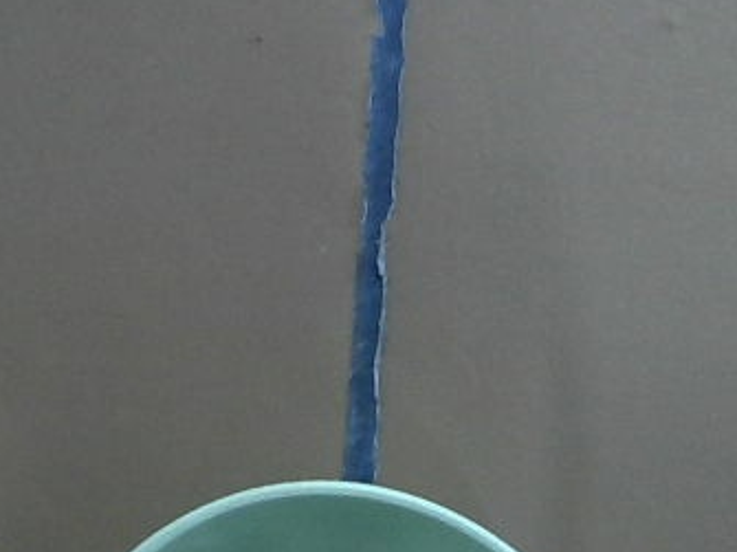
* **proximity winner point (377, 520) vs point (597, 421):** point (377, 520)
* **3D dist point (276, 240) to point (284, 319):** 2.3 cm
* **Euclidean point (377, 520)–point (31, 18):** 18.0 cm
* **camera depth of point (284, 319):** 29.1 cm
* **point (537, 245) depth from viewpoint:** 29.2 cm
